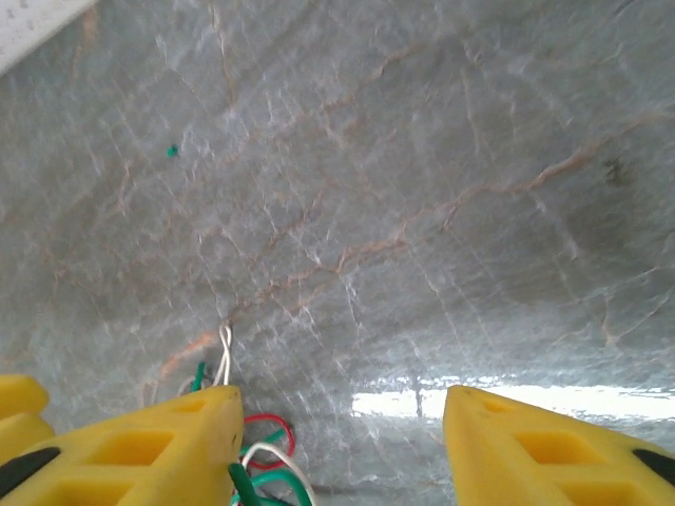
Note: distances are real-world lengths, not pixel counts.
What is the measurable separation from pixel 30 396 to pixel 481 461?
0.591 ft

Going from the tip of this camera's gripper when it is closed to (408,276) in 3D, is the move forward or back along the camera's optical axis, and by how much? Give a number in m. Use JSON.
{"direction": "forward", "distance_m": 0.054}

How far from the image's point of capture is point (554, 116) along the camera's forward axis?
0.386ft

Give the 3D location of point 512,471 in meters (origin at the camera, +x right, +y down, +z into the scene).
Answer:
(0.025, 0.032, 0.059)

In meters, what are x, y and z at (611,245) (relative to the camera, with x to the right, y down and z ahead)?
(0.077, -0.001, 0.117)

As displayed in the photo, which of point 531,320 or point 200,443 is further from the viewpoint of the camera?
point 531,320

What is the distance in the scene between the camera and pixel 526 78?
0.119m

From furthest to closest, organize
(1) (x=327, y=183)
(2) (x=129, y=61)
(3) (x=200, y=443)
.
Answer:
(2) (x=129, y=61)
(1) (x=327, y=183)
(3) (x=200, y=443)

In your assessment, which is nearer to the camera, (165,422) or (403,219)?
(165,422)

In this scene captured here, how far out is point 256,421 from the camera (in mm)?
198

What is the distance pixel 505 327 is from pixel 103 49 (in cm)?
22.2

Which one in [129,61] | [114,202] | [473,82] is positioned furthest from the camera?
[114,202]

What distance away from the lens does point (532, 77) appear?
0.388 feet

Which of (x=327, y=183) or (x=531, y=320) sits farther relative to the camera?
(x=327, y=183)

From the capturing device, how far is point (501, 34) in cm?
12.0

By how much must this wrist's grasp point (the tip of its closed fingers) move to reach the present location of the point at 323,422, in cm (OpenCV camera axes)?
(-0.8, 4.0, 8.5)

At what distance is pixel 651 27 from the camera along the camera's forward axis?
0.342 ft

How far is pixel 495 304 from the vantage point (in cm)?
13.5

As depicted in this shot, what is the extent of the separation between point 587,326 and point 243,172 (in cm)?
13.9

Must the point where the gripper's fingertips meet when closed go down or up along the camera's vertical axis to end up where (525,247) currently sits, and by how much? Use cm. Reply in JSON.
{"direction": "up", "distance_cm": 3.6}

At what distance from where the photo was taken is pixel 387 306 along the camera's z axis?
0.504 ft

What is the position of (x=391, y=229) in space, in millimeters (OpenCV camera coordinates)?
(18, -7, 147)

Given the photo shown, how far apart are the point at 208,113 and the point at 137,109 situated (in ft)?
0.154

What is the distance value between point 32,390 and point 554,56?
0.223 m

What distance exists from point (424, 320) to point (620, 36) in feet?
0.332

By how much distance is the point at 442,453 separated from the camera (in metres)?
0.154

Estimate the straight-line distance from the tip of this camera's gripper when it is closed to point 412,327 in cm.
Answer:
6.3
